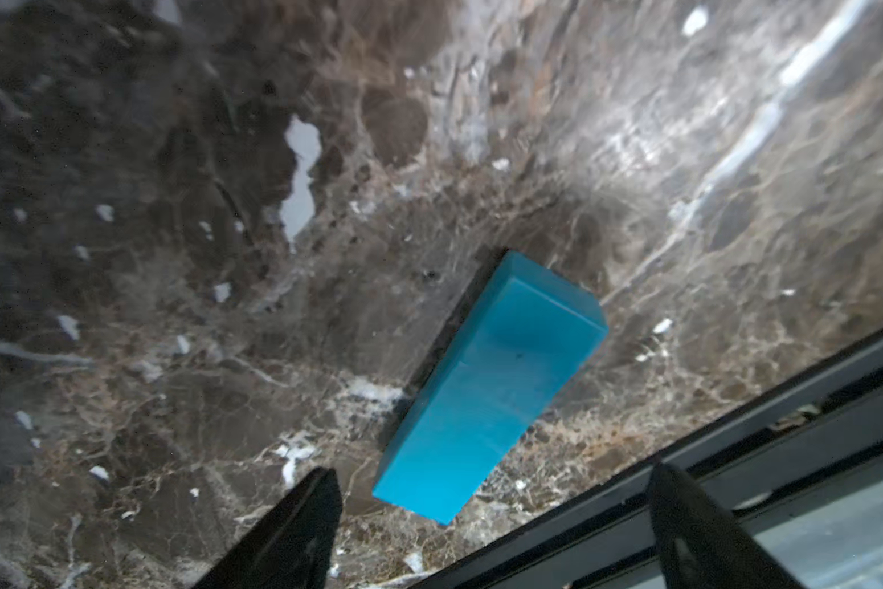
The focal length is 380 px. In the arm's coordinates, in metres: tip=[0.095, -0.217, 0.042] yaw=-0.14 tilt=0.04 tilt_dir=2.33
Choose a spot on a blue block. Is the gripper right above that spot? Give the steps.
Blue block: at (533, 330)
Going straight down, the gripper lands at: (490, 426)
Offset right in the picture ≈ 0.011 m
Offset up in the picture ≈ 0.031 m
Picture right, in the arm's axes = (cos(yaw), sin(yaw)) = (cos(-0.14), sin(-0.14)) = (0.990, -0.140)
Picture up, in the arm's axes = (-sin(yaw), cos(yaw)) = (0.140, 0.990)
Move = offset right × picture right + offset up × picture up = 0.011 × (0.990, -0.140) + 0.031 × (0.140, 0.990) = (0.015, 0.029) m
Goal = tip + move = (0.095, -0.217) + (0.015, 0.029) = (0.110, -0.188) m
Distance to move = √(0.015² + 0.029²) = 0.033 m
Lined up (within 0.02 m)? 0.033 ≥ 0.02, so no
